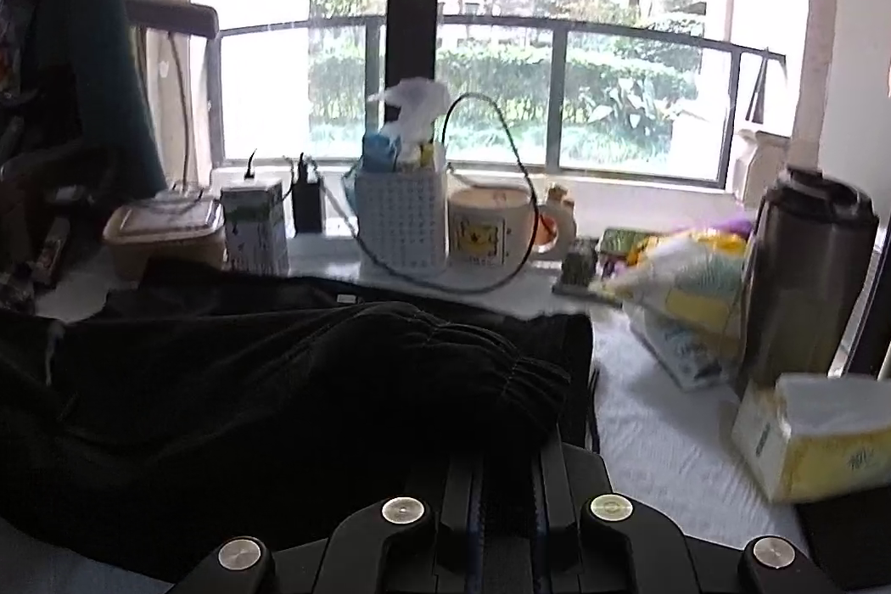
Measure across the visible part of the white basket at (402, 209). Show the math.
Real size ~ 11.1 cm
Opposite edges: (399, 171), (405, 270)
Size in the image = sqrt((405 - 399)**2 + (270 - 171)**2) = 99 px
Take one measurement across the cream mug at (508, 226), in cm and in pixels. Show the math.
Real size ~ 14.2 cm
Opposite edges: (449, 226), (575, 226)
Size in the image = 575 - 449 = 126 px
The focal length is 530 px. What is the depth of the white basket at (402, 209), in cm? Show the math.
Depth = focal length * real size / size in the image = 530 * 11.1 / 99 = 59.4 cm
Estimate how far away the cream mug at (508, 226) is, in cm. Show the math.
Depth = focal length * real size / size in the image = 530 * 14.2 / 126 = 59.7 cm
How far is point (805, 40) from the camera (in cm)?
177.6
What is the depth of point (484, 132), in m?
2.186
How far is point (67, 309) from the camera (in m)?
0.418
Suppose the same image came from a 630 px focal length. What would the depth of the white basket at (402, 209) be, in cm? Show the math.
Depth = focal length * real size / size in the image = 630 * 11.1 / 99 = 70.6 cm
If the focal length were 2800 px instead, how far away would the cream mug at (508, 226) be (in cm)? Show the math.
Depth = focal length * real size / size in the image = 2800 * 14.2 / 126 = 315.6 cm
